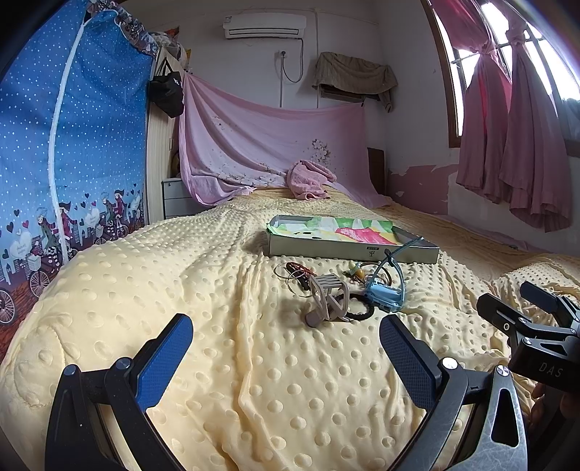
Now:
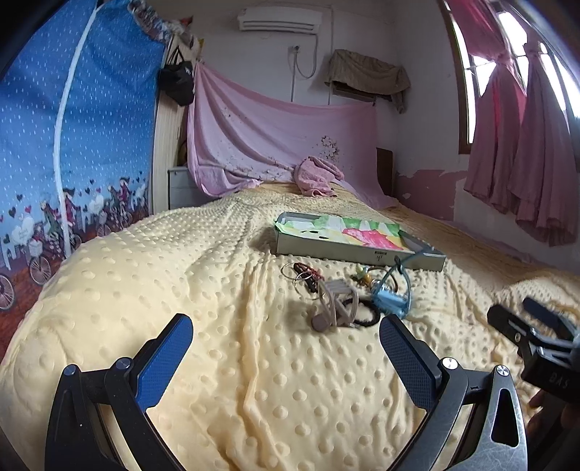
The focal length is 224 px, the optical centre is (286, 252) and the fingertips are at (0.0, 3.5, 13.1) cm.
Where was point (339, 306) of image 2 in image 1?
[331, 301]
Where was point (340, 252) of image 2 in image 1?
[333, 250]
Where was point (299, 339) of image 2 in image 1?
[293, 334]
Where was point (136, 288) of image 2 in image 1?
[131, 289]
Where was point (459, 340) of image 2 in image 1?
[456, 328]
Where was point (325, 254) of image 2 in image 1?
[317, 253]
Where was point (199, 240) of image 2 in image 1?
[193, 246]
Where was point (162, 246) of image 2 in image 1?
[157, 252]
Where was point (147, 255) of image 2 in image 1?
[142, 260]
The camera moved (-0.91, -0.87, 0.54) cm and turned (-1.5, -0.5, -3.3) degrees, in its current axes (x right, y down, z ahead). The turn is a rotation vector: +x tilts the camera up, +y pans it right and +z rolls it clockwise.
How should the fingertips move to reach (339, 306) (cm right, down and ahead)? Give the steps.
Match in image 1: (331, 301)
Lens distortion: small
With the camera's turn undone = (331, 301) rotated by (1.5, 0.5, 3.3) degrees = (330, 298)
Disparity in x = 330 - 339 = -9 px, too small to triangulate
Depth by eye ~ 22.7 cm
Right of the camera ~ 5.5 cm
Down from the camera ~ 5.7 cm
Offset = (right, down, depth) - fingertips = (5.5, 5.7, 22.7) - (0.0, 3.5, 13.1) = (5.5, 2.2, 9.6) cm
Is that point where the fingertips would close? no
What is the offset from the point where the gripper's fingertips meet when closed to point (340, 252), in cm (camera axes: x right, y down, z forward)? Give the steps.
Match in image 1: (333, 250)
Lens distortion: small
With the camera's turn undone = (333, 250) rotated by (1.5, 0.5, 3.3) degrees = (335, 247)
Disparity in x = 335 - 340 = -5 px, too small to triangulate
Depth by eye ~ 36.5 cm
Right of the camera ~ 9.0 cm
Down from the camera ~ 0.0 cm
Offset = (right, down, depth) - fingertips = (9.0, 0.0, 36.5) - (0.0, 3.5, 13.1) = (9.0, -3.5, 23.4) cm
Is that point where the fingertips would close? no
